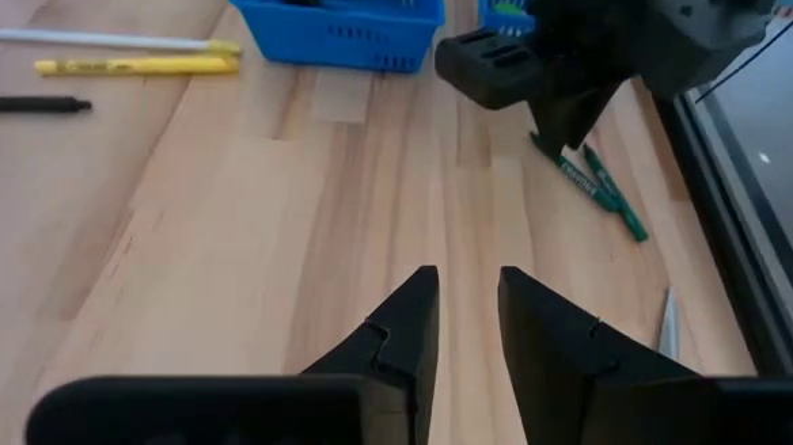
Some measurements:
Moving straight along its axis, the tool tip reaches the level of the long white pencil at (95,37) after 26.7 cm.
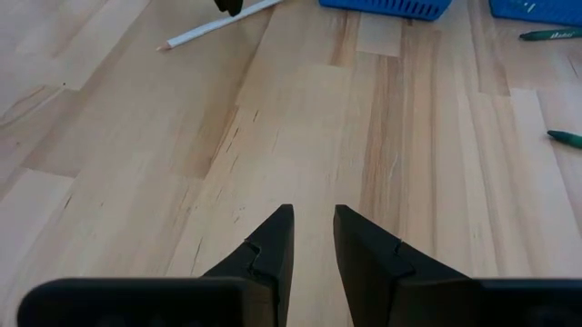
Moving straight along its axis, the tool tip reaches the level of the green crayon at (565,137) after 12.4 cm.
